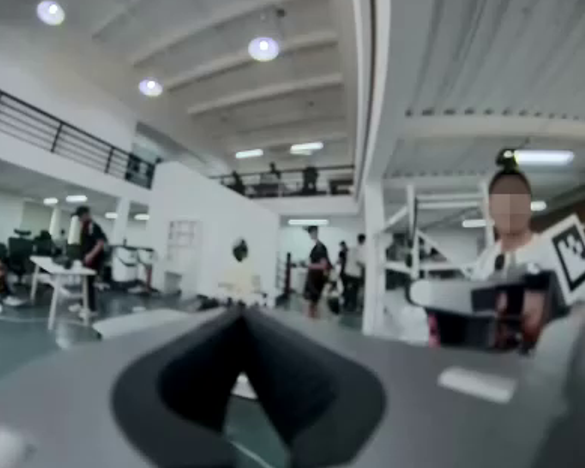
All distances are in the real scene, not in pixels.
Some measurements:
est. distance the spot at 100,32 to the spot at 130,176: 401 cm
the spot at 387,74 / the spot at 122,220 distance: 604 cm
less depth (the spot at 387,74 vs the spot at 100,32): the spot at 387,74
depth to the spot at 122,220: 468 cm
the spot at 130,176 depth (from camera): 516 cm
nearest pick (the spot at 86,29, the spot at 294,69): the spot at 86,29
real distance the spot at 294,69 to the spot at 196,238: 534 cm
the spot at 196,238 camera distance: 497 cm
